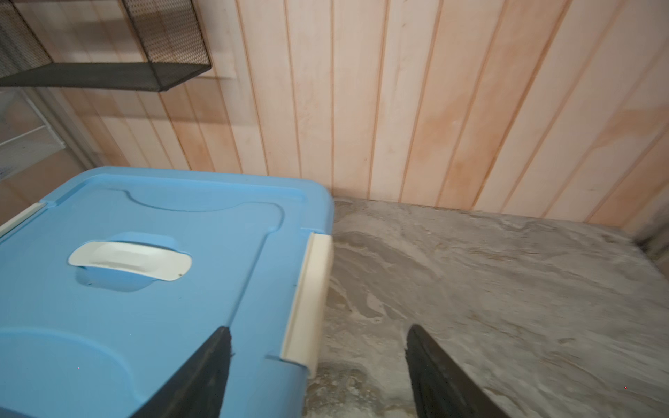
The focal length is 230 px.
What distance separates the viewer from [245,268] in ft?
0.597

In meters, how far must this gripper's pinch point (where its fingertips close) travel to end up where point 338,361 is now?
0.241

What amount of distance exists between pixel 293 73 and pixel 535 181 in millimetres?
448

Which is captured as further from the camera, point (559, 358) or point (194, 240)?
point (559, 358)

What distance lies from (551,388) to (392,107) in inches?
15.34

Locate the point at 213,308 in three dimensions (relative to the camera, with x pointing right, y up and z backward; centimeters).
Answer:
(-7.3, -6.7, -16.2)

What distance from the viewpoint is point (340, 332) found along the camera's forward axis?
316 mm

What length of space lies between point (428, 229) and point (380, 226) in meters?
0.089

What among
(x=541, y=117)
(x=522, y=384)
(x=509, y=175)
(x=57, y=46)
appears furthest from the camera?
(x=57, y=46)

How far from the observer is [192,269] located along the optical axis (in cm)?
18.7

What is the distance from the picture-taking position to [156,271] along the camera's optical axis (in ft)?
0.608

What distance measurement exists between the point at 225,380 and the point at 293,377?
6.5 cm

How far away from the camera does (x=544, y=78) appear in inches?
12.55

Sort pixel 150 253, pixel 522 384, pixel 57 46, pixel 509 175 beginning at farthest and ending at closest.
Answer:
pixel 57 46
pixel 509 175
pixel 522 384
pixel 150 253

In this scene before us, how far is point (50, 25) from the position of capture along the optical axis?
41.9 centimetres

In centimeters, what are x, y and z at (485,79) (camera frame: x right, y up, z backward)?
(24.0, 16.8, -33.4)

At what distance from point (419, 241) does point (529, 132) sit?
228mm

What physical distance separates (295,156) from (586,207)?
0.531 metres

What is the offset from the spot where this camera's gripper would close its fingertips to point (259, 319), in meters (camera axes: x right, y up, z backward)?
(-0.039, -0.022, -0.062)

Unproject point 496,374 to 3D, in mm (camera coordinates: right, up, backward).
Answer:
(207, -185, -271)

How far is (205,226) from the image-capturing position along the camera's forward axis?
0.220 m

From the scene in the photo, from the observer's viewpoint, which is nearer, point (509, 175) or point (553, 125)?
point (553, 125)

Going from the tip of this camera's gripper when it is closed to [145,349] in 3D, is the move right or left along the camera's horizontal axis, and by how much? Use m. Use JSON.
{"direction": "left", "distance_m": 0.109}

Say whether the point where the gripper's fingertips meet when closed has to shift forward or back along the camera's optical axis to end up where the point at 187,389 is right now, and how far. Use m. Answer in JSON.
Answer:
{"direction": "back", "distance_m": 0.030}

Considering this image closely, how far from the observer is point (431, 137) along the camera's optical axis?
39.9 cm

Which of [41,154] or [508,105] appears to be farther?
[41,154]

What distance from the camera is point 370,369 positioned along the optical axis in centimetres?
28.4
